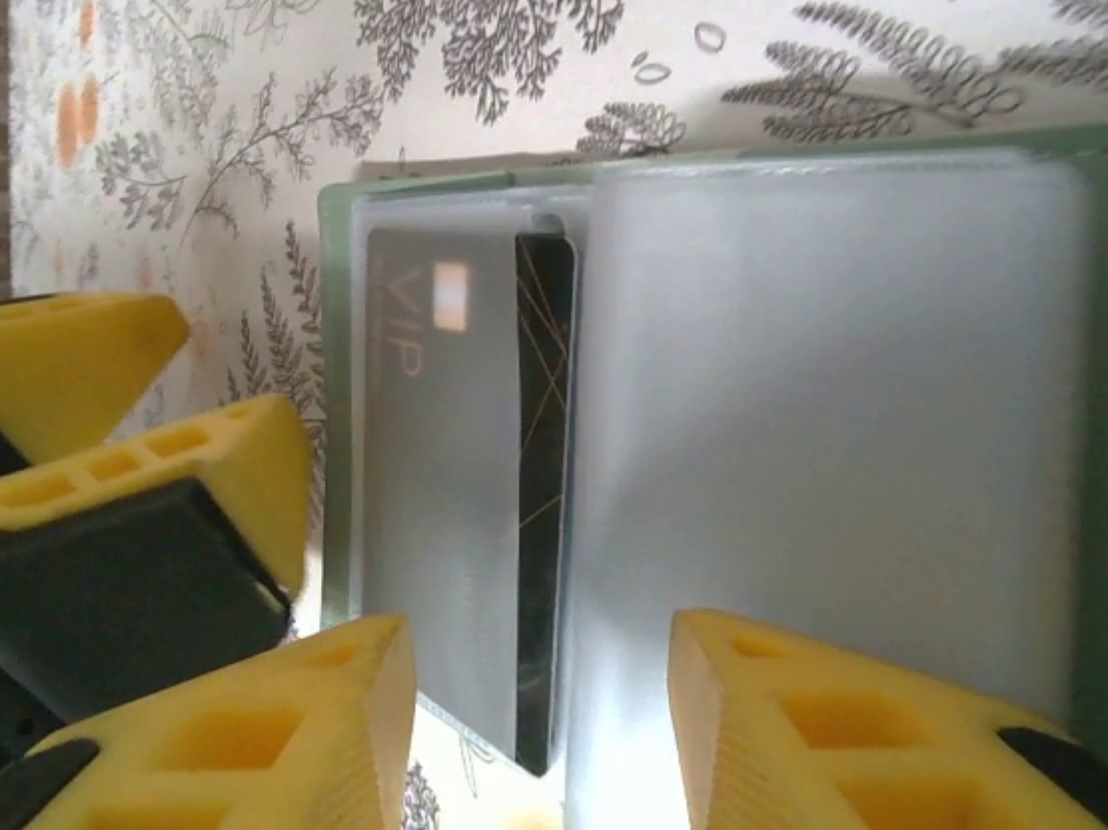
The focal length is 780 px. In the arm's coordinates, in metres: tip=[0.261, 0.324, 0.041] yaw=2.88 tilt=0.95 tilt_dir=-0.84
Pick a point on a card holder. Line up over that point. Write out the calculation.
Card holder: pixel (847, 372)
Where the gripper would land: (640, 615)
Offset right in the picture ≈ 0.030 m
Offset up in the picture ≈ 0.033 m
Picture right, in the arm's axes = (cos(yaw), sin(yaw)) = (cos(2.88), sin(2.88)) = (-0.966, 0.259)
Picture up, in the arm's axes = (-sin(yaw), cos(yaw)) = (-0.259, -0.966)
Move = offset right × picture right + offset up × picture up = 0.030 × (-0.966, 0.259) + 0.033 × (-0.259, -0.966) = (-0.038, -0.024) m
Target = tip + move = (0.261, 0.324) + (-0.038, -0.024) = (0.223, 0.300) m
Length of the move = √((-0.038)² + (-0.024)²) = 0.045 m
Lined up before the move (within 0.02 m)? 0.045 ≥ 0.02, so no
